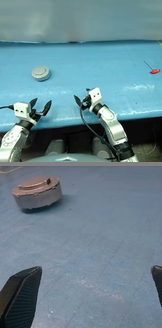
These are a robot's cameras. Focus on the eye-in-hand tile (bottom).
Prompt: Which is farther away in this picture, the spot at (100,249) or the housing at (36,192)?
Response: the housing at (36,192)

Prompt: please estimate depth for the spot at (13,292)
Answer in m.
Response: 0.067 m

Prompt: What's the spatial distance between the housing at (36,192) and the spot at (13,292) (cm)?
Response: 28.8 cm

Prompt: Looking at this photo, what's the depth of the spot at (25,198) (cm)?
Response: 32.6 cm

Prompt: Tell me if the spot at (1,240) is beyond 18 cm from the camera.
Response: yes

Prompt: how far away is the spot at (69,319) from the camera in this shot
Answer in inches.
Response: 5.9 in

